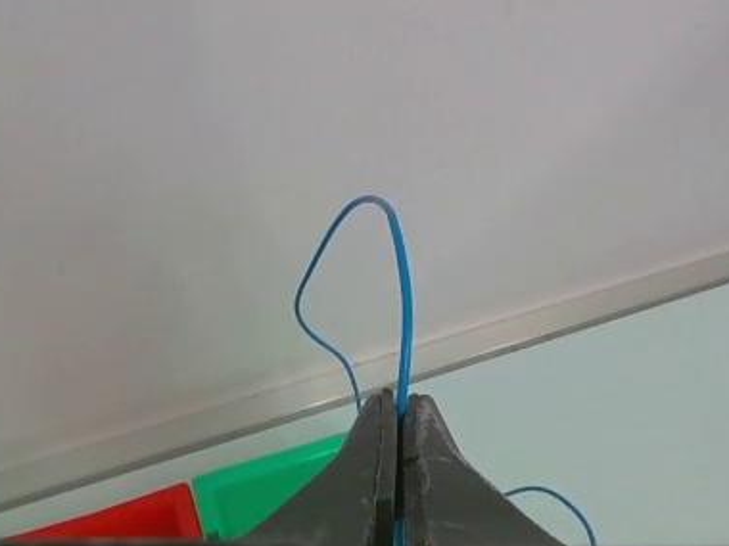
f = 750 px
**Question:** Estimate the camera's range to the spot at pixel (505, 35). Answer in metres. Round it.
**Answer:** roughly 0.35 metres

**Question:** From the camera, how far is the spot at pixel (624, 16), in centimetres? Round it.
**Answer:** roughly 36 centimetres

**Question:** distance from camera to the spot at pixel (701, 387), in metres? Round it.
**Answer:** roughly 0.50 metres

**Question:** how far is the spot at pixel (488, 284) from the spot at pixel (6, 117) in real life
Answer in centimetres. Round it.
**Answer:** roughly 31 centimetres

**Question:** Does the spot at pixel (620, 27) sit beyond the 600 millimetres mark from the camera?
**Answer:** no

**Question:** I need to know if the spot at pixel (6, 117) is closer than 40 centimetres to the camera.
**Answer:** yes

